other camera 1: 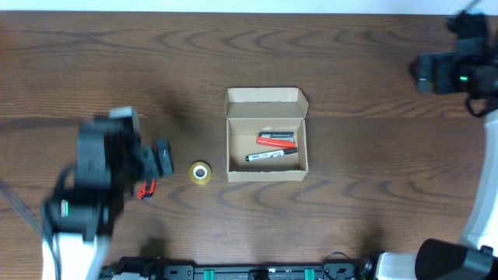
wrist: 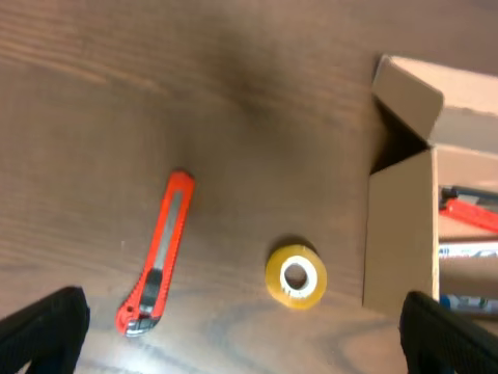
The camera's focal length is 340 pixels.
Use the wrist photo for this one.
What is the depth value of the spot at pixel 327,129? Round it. 36 centimetres.
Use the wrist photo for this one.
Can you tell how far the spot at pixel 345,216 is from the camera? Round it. 35 centimetres.
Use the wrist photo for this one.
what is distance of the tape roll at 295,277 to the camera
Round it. 32 centimetres.
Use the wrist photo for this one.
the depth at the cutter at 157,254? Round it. 30 centimetres.
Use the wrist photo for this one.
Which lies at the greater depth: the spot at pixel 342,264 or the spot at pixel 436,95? The spot at pixel 342,264.
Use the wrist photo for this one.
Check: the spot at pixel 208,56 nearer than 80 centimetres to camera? Yes.
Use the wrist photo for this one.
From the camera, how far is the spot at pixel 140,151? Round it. 32 centimetres.
